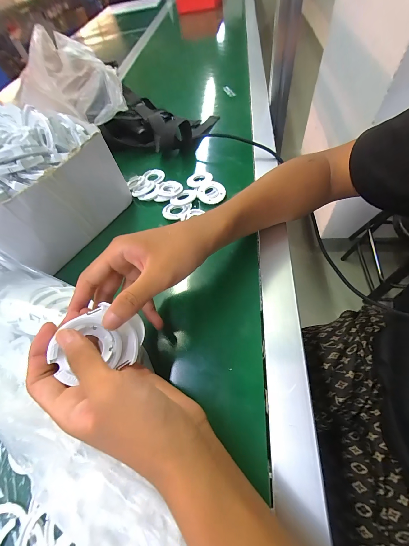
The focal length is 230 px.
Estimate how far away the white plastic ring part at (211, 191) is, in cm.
36.6
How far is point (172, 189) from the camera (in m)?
0.376
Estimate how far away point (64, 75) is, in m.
0.329
